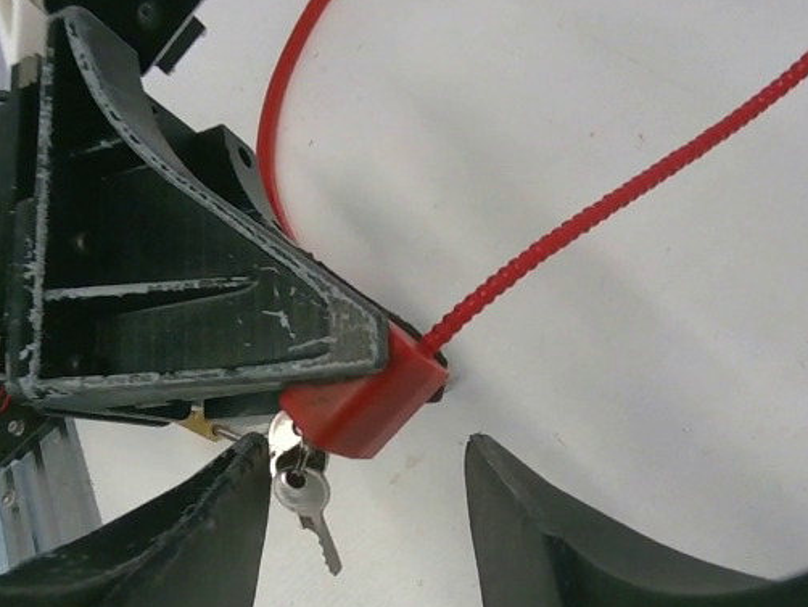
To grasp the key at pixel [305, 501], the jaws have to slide left.
